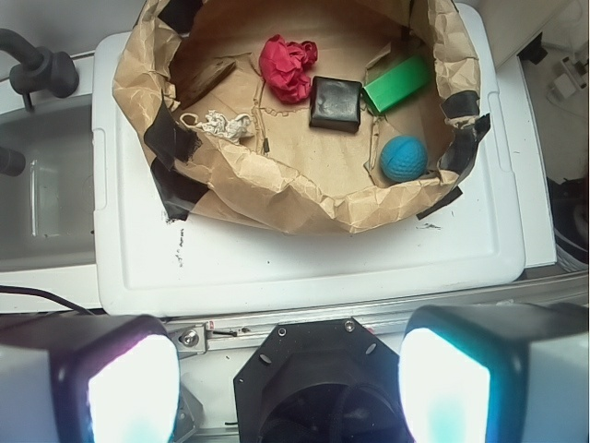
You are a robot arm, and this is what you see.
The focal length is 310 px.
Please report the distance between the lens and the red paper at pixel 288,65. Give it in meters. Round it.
Maybe 0.25 m.
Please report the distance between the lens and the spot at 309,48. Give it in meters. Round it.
Maybe 0.27 m.
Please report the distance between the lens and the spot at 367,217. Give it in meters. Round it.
Maybe 0.18 m.
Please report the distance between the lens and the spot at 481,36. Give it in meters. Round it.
Maybe 0.29 m.
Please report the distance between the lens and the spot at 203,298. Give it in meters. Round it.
Maybe 0.28 m.
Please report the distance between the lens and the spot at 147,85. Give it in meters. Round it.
Maybe 0.21 m.
